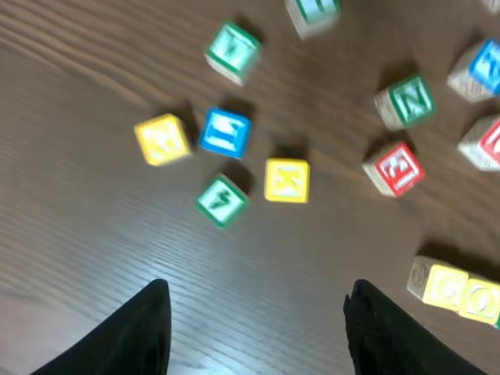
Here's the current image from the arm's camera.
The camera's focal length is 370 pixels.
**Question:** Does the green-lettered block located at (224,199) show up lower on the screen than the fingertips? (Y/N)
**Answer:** N

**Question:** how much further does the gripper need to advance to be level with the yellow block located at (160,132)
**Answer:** 7.2 inches

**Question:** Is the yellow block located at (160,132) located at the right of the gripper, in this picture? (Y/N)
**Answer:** N

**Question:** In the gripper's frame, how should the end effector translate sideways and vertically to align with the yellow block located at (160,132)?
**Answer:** left 2.7 inches, down 0.8 inches

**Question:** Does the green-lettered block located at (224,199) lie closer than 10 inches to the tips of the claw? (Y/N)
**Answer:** Y

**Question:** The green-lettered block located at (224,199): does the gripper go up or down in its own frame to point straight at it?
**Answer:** down

